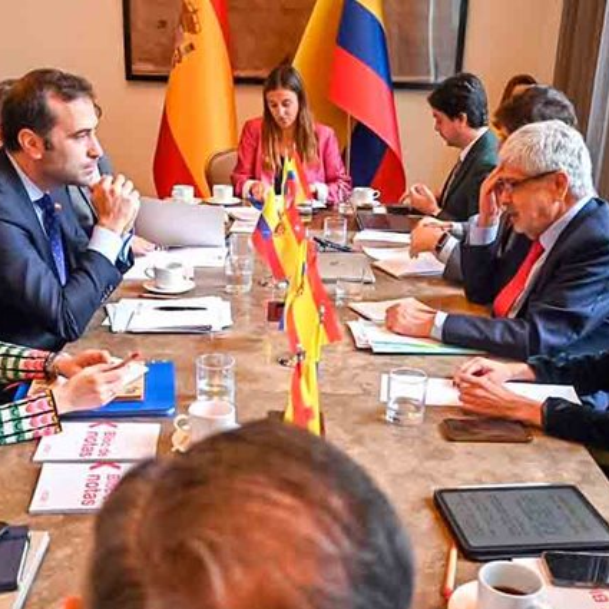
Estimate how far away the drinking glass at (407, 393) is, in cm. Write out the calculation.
Edge pixels: (405, 368), (405, 425)
Physical size ≈ 10.5 cm
Apparent size = 425 - 368 = 57 px
Focal length ≈ 860 px
Distance = focal length · physical size / apparent size = 860 · 10.5 / 57 = 158.4 cm
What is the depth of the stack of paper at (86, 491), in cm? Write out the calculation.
Edge pixels: (40, 469), (131, 467)
Physical size ≈ 13.4 cm
Apparent size = √((131 - 40)² + (469 - 467)²) = 91 px
Distance = focal length · physical size / apparent size = 860 · 13.4 / 91 = 126.6 cm
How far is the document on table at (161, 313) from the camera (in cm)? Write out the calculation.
Edge pixels: (106, 317), (231, 313)
Physical size ≈ 29.8 cm
Apparent size = √((231 - 106)² + (317 - 313)²) = 125 px
Distance = focal length · physical size / apparent size = 860 · 29.8 / 125 = 205.0 cm
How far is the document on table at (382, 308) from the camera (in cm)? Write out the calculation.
Edge pixels: (349, 307), (418, 301)
Physical size ≈ 17.4 cm
Apparent size = √((418 - 349)² + (307 - 301)²) = 69 px
Distance = focal length · physical size / apparent size = 860 · 17.4 / 69 = 216.9 cm
